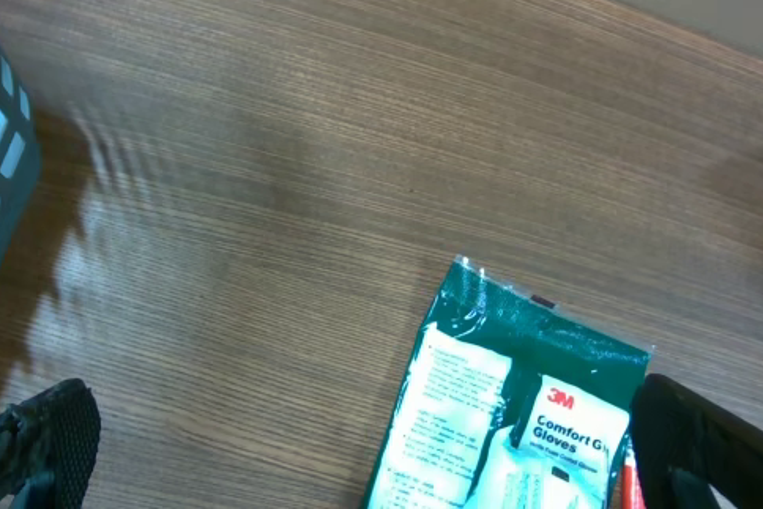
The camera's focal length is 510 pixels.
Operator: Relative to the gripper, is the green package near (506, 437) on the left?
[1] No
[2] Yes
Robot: 1
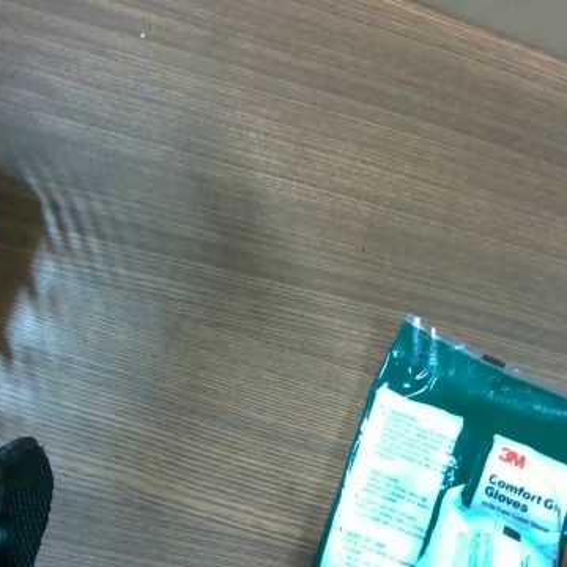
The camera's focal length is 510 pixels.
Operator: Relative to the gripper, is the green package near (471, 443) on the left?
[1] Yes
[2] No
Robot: 2
